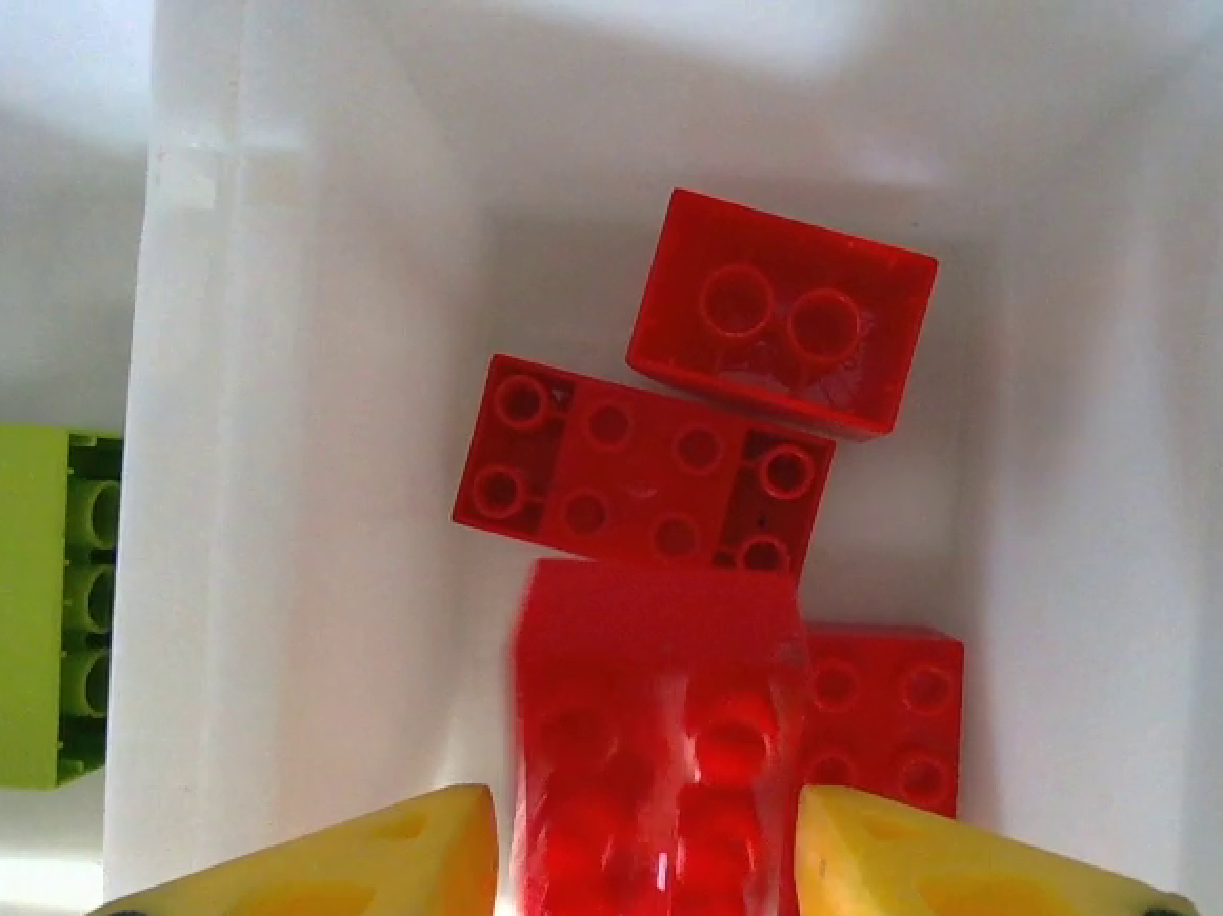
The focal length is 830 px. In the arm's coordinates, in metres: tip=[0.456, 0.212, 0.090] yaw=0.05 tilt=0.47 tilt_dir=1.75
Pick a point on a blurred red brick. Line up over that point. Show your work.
Blurred red brick: at (653, 674)
Going straight down, the gripper lands at: (647, 827)
Error right in the picture ~ 0.001 m
Error up in the picture ~ 0.019 m
Picture right, in the arm's axes = (cos(yaw), sin(yaw)) = (cos(0.05), sin(0.05)) = (0.999, 0.050)
Picture up, in the arm's axes = (-sin(yaw), cos(yaw)) = (-0.050, 0.999)
Move = error right * picture right + error up * picture up = 0.001 * (0.999, 0.050) + 0.019 * (-0.050, 0.999) = (0.000, 0.019) m
Target = tip + move = (0.456, 0.212) + (0.000, 0.019) = (0.456, 0.231) m
Distance to move = sqrt(0.000**2 + 0.019**2) = 0.019 m
Lined up before the move (within 0.02 m)? 0.019 < 0.02, so yes
